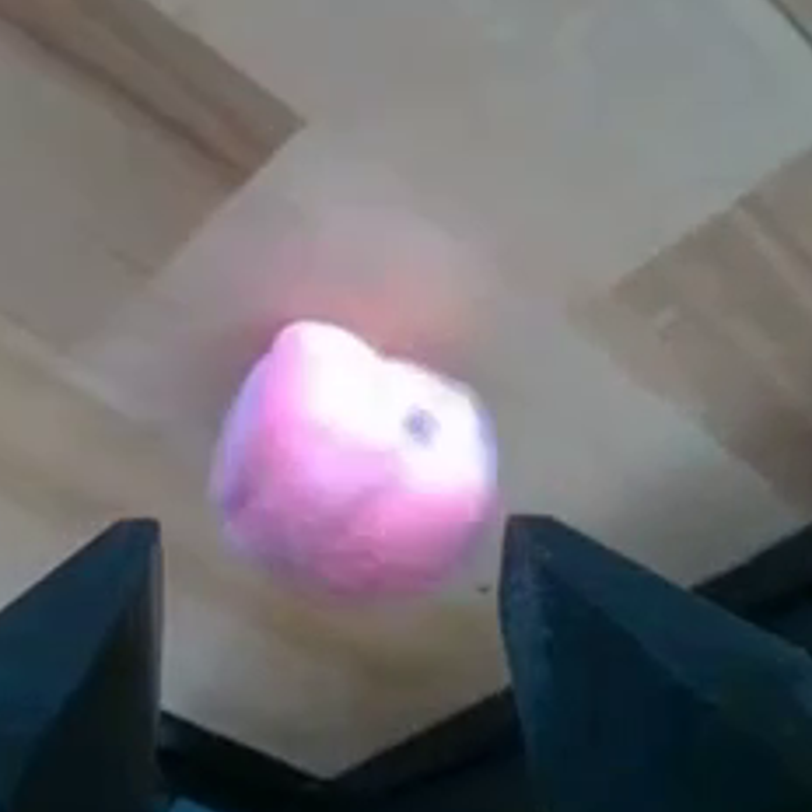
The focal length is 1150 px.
What does the pink fruit near column 351, row 477 measure across? (Unit: centimeters)
Answer:
3.1 cm
Guess how far the pink fruit near column 351, row 477 is from the lens. (Unit: centimeters)
Answer:
12.1 cm
